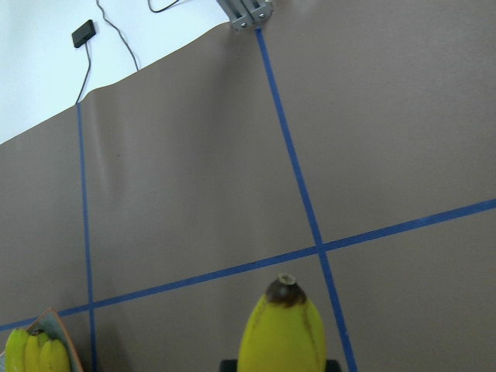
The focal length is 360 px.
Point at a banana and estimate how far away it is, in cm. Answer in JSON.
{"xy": [283, 339], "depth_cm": 12.7}
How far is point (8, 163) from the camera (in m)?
0.78
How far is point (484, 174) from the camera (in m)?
0.40
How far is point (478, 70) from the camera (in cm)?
42.6
